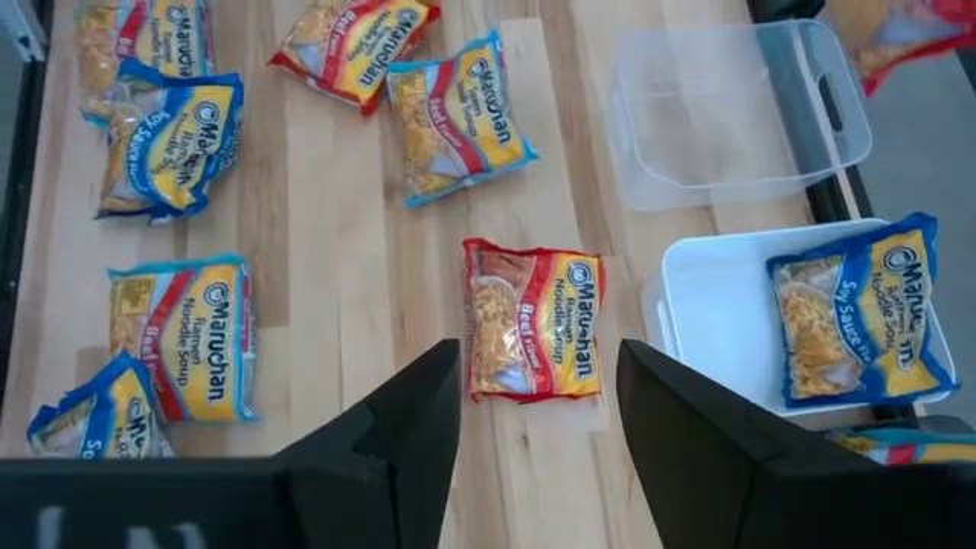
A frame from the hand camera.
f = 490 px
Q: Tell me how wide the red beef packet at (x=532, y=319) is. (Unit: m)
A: 0.104 metres.
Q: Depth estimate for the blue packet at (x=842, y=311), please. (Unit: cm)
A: 37.9 centimetres.
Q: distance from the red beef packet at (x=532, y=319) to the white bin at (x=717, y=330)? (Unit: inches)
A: 6.6 inches.
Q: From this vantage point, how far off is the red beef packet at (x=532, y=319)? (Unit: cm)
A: 40.0 centimetres.
